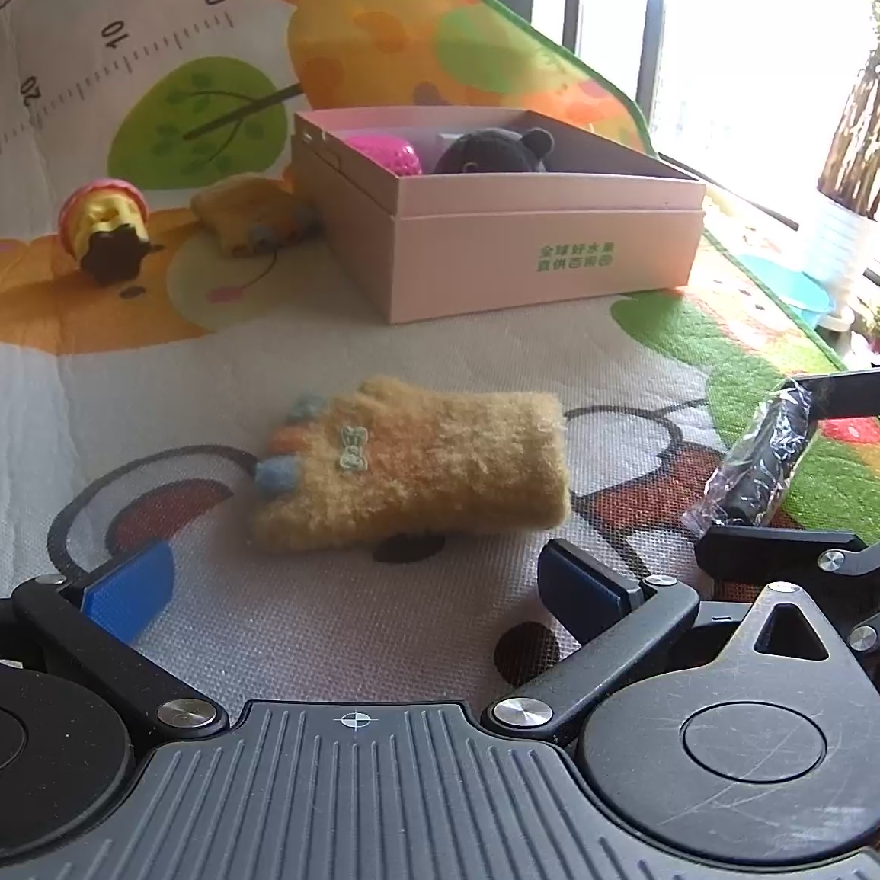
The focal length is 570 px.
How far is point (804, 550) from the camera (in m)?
0.109
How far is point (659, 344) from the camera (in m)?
0.254
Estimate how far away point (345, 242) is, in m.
0.295
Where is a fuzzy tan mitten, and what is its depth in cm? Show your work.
Pixel: (379, 461)
Endpoints: (256, 471), (563, 443)
Span in the image = √((563 - 256)² + (471 - 443)²) = 308 px
Actual span ≈ 8.8 cm
Depth = focal length × actual span / span in the image = 570 × 8.8 / 308 = 16.3 cm
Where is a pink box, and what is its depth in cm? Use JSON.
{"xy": [612, 221], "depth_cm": 25.7}
